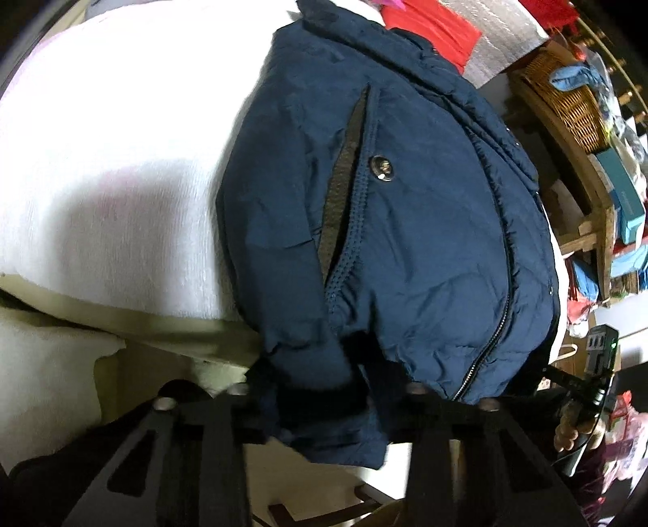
Find the navy jacket and give the pixel. If it isn't there, say "null". (x=388, y=211)
